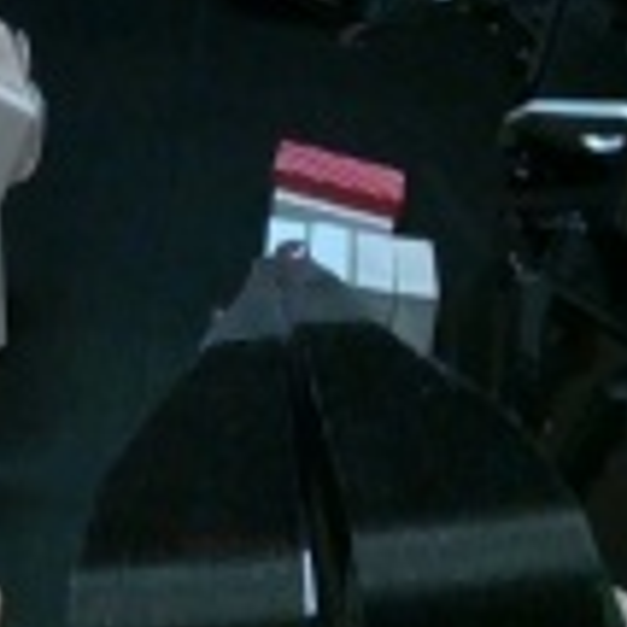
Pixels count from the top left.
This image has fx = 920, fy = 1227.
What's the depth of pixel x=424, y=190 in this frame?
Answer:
It's 62.0 cm away.
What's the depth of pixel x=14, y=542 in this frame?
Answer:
It's 41.3 cm away.
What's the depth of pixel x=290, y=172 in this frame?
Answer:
It's 54.0 cm away.
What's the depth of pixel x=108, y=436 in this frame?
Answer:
It's 45.6 cm away.
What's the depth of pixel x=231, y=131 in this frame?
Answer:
It's 63.4 cm away.
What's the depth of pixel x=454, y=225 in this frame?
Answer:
It's 59.9 cm away.
